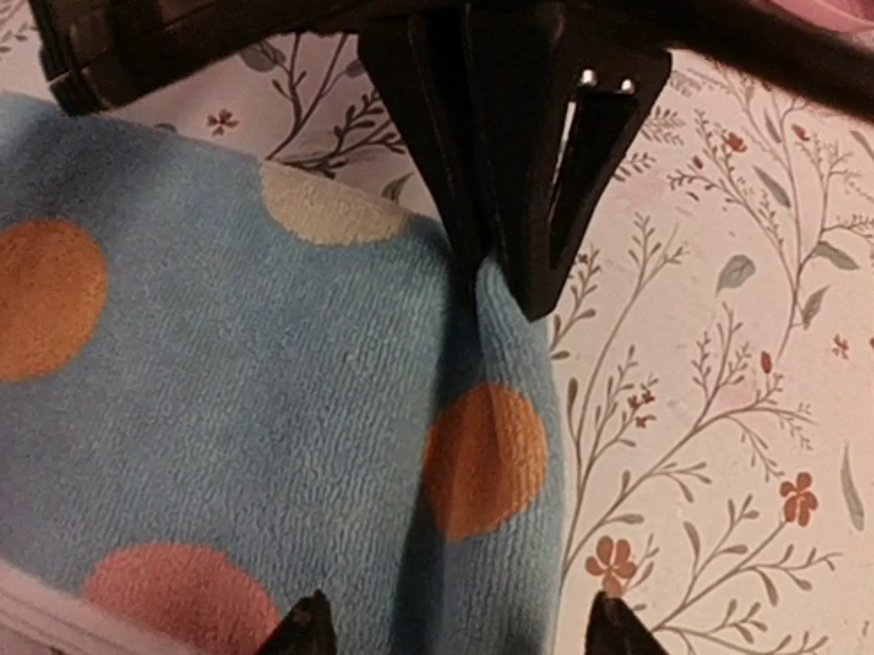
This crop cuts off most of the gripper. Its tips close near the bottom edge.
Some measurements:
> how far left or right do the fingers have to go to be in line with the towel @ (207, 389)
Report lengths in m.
Left 0.058 metres.
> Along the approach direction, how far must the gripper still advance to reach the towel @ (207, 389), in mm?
47 millimetres.
